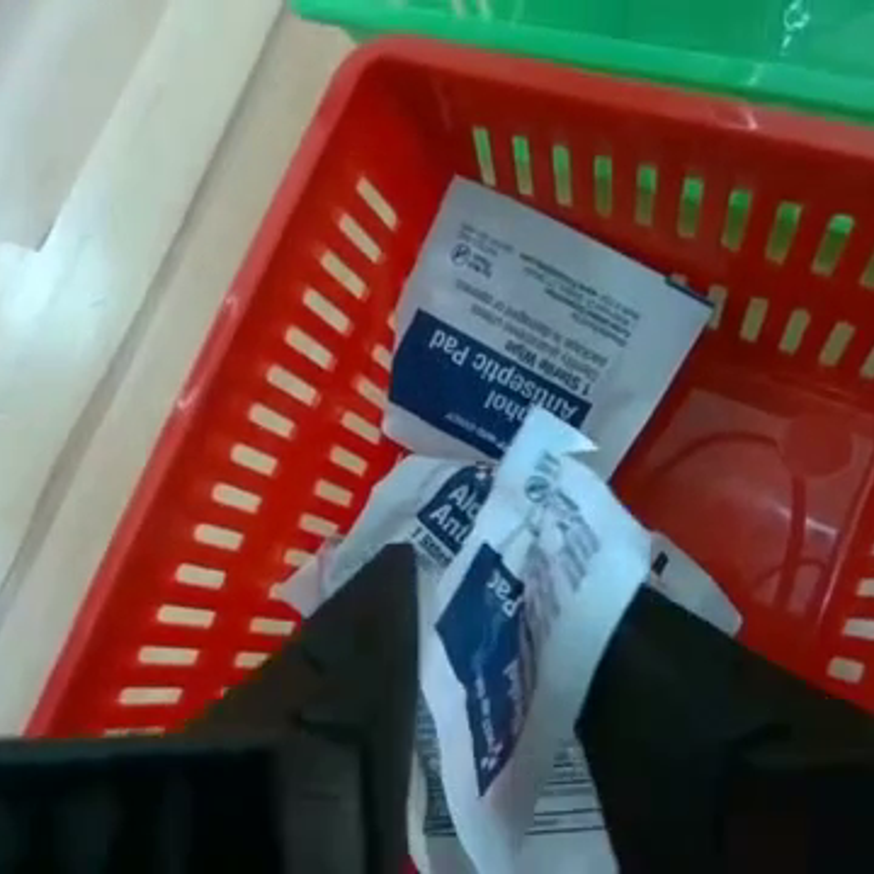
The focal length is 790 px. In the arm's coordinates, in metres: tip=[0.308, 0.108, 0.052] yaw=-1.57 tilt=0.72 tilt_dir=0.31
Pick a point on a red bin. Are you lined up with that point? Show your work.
Red bin: at (248, 486)
Going straight down, the gripper lands at: (539, 617)
Gap right in the picture ~ -0.043 m
Gap up in the picture ~ 0.018 m
Picture right, in the arm's axes = (cos(yaw), sin(yaw)) = (cos(-1.57), sin(-1.57)) = (0.001, -1.000)
Picture up, in the arm's axes = (-sin(yaw), cos(yaw)) = (1.000, 0.001)
Move = gap right * picture right + gap up * picture up = -0.043 * (0.001, -1.000) + 0.018 * (1.000, 0.001) = (0.018, 0.043) m
Target = tip + move = (0.308, 0.108) + (0.018, 0.043) = (0.326, 0.151) m
Length of the move = sqrt(0.018**2 + 0.043**2) = 0.047 m
Lined up (within 0.02 m)? 0.047 >= 0.02, so no
